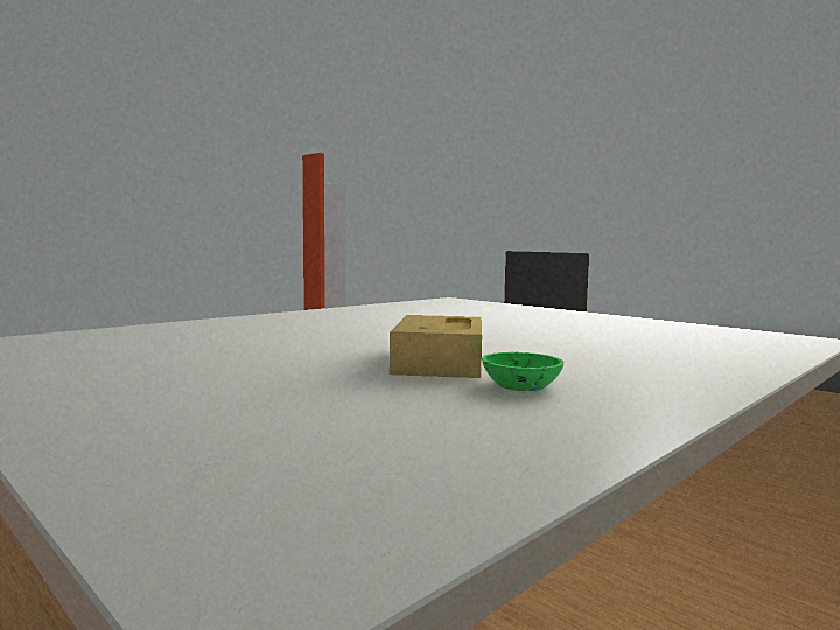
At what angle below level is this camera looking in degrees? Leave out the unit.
7
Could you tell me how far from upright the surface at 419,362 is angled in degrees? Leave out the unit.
0
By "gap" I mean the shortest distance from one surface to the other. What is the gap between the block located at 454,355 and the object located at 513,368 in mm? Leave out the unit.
8
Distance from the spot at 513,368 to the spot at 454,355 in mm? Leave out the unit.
92
